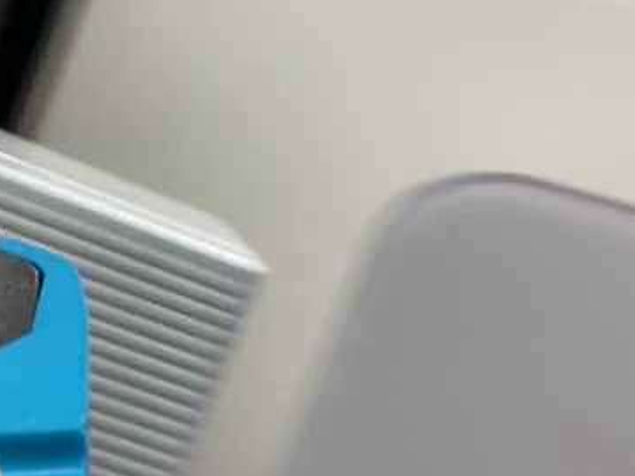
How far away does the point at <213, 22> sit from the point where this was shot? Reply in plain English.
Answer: It's roughly 99.2 centimetres from the lens.
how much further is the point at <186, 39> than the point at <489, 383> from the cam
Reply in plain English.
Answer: Approximately 73.6 centimetres.
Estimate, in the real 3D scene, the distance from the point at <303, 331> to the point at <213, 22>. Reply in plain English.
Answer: Roughly 40.3 centimetres in a straight line.
